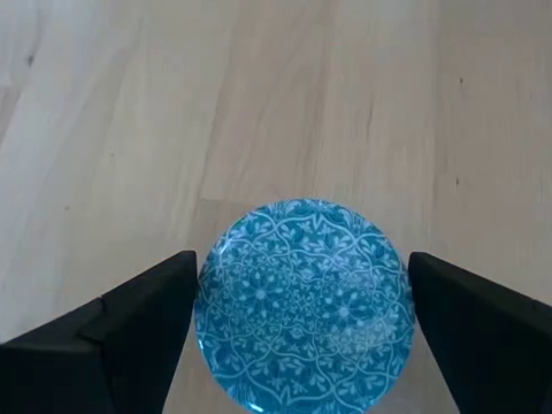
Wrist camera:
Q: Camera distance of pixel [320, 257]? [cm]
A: Around 10.4 cm
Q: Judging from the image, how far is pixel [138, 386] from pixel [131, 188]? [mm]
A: Around 99 mm
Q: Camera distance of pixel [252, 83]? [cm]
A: Around 16.6 cm
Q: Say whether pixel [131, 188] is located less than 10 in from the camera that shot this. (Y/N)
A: Y
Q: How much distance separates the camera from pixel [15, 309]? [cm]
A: Around 14.3 cm
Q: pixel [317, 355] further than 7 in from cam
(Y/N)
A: N
